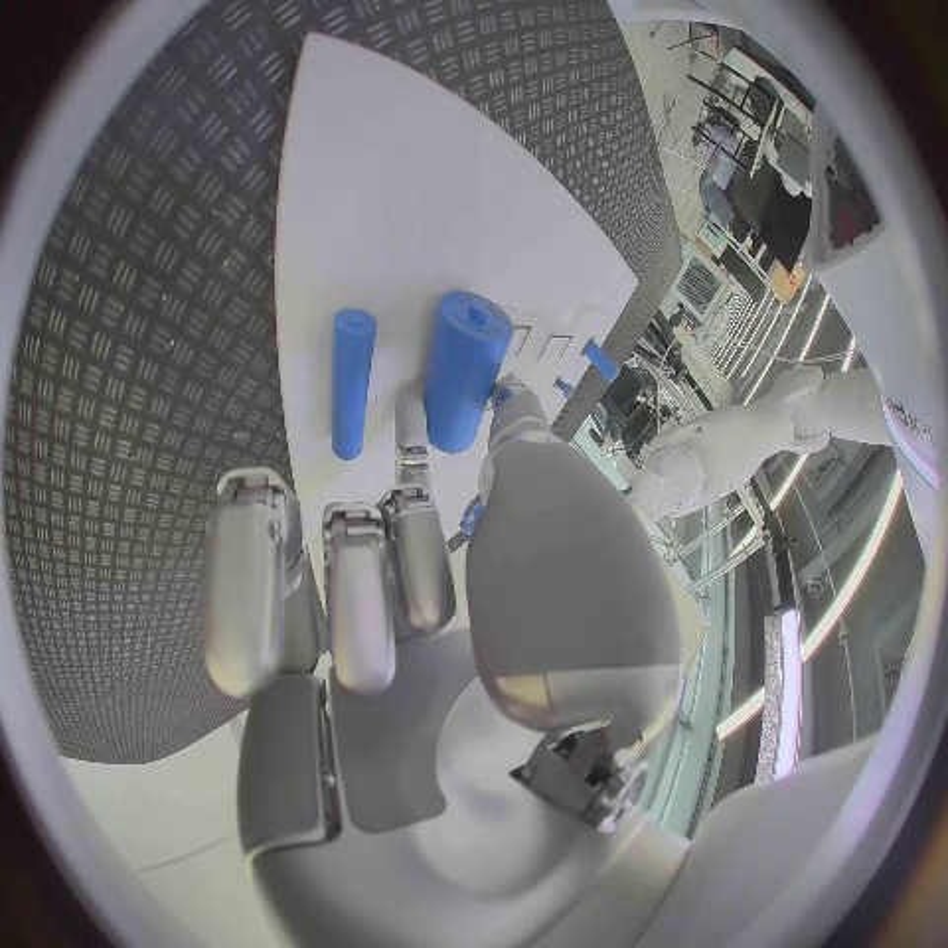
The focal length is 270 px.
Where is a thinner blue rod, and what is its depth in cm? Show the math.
Pixel: (348, 382)
Opposite edges: (354, 309), (354, 457)
Size in pixels = 457 - 309 = 148 px
Real size ≈ 4.9 cm
Distance = focal length * real size / size in pixels = 270 * 4.9 / 148 = 8.9 cm
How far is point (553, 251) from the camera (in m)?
0.132
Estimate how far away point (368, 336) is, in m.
0.077
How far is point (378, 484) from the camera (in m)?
0.169
